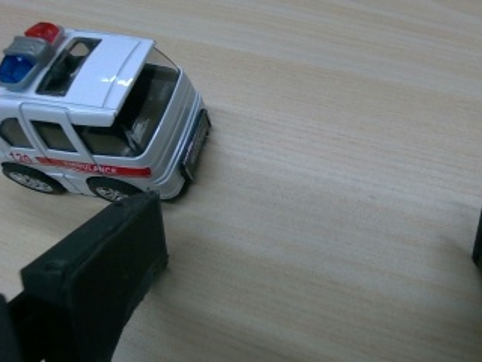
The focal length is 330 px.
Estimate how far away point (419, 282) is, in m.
0.094
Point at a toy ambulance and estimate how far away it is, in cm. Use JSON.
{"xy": [98, 124], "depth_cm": 7.6}
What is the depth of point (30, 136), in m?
0.083
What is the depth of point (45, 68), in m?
0.080
